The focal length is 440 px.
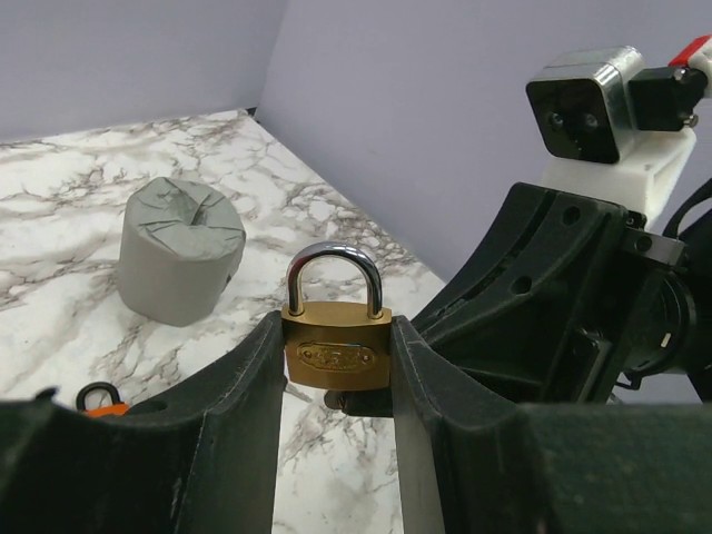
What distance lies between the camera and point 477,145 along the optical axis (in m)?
0.652

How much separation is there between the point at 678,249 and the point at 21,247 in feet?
1.780

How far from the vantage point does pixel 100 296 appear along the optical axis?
442mm

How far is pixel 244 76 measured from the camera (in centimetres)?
77.2

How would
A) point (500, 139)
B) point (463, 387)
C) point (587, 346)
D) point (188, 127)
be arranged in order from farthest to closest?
point (188, 127)
point (500, 139)
point (587, 346)
point (463, 387)

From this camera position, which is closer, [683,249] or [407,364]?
[407,364]

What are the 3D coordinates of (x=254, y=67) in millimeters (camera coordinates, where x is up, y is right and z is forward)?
(367, -188, 776)

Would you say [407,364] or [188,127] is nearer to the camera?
[407,364]

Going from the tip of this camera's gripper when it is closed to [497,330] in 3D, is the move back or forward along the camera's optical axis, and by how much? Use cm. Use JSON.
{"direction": "forward", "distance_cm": 2.7}

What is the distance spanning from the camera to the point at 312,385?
0.498 feet

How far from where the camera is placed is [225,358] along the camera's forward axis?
4.15 inches

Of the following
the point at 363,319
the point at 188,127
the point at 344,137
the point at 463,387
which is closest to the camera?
the point at 463,387

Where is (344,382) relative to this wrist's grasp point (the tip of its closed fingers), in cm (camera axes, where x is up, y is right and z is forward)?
(-1.9, 0.1, 0.1)

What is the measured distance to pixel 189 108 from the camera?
2.378 ft

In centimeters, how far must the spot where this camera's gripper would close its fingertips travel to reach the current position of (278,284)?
42.0

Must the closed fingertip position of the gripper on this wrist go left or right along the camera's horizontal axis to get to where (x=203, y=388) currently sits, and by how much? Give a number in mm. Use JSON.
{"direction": "left", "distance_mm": 25}

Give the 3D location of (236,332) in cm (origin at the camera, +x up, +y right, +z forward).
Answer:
(-6.6, -13.6, 48.3)

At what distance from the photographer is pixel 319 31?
723 millimetres

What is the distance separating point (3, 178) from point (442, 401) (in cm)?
59.9

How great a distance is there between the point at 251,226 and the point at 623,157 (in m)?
0.503

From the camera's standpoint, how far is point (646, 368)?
0.677 ft

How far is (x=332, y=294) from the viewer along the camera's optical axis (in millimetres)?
588

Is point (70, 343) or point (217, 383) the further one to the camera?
point (70, 343)

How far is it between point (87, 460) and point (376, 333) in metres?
0.103

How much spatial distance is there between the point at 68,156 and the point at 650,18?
28.47 inches

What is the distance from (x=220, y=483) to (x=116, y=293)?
0.445 metres

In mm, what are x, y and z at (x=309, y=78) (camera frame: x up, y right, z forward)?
(344, -87, 770)
